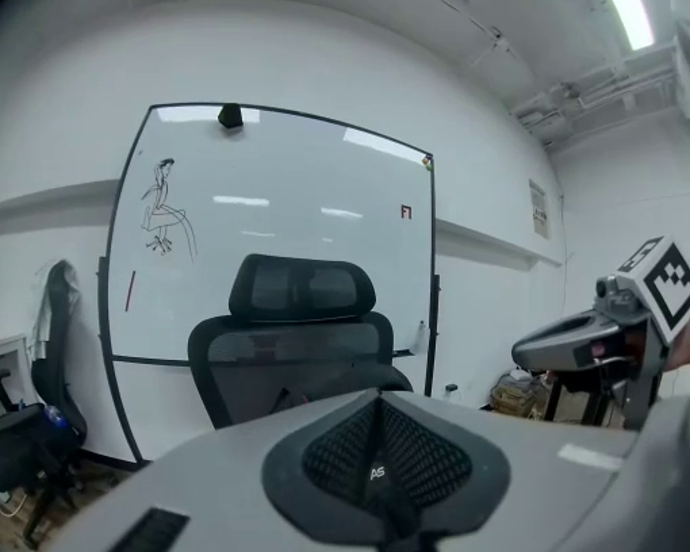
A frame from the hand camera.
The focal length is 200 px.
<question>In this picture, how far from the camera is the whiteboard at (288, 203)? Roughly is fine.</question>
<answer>0.64 m</answer>
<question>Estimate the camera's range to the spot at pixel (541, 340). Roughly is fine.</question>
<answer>0.13 m</answer>
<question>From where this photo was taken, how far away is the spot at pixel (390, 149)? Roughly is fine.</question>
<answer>0.76 m</answer>
